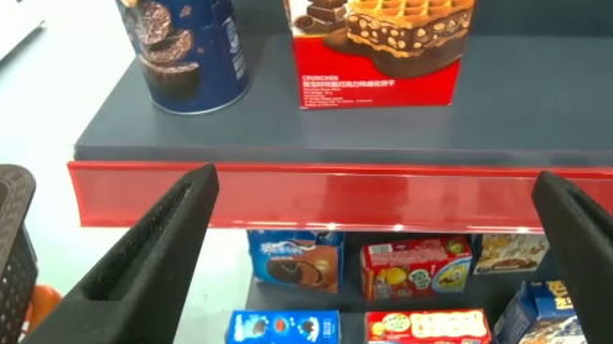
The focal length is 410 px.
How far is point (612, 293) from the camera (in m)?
0.088
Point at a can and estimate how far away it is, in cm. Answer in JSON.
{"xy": [176, 9], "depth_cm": 20.7}
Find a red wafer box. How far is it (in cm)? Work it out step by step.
Position in the image: (419, 338)
Opposite edges: (368, 338), (489, 338)
Size in the image = 489 - 368 = 121 px
Physical size ≈ 14.8 cm
Distance = focal length · physical size / size in the image = 410 · 14.8 / 121 = 50.1 cm
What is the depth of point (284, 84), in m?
0.273
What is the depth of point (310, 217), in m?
0.242
